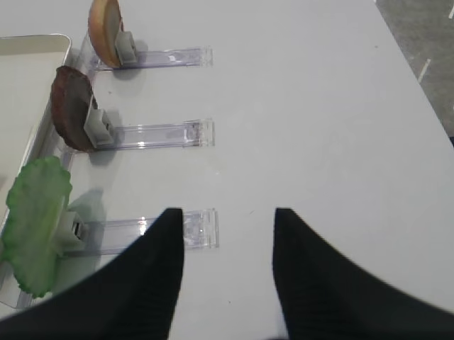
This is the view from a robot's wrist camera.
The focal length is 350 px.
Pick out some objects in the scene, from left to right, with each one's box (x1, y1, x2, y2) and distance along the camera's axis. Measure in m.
1. white tray: [0, 34, 71, 232], 0.512 m
2. green toy lettuce: [0, 157, 72, 298], 0.280 m
3. toy burger bun: [50, 66, 94, 152], 0.355 m
4. clear plastic holder: [64, 209, 219, 257], 0.344 m
5. clear plastic holder: [75, 34, 213, 80], 0.511 m
6. toy burger bun: [88, 0, 121, 68], 0.422 m
7. clear plastic holder: [96, 119, 214, 152], 0.420 m

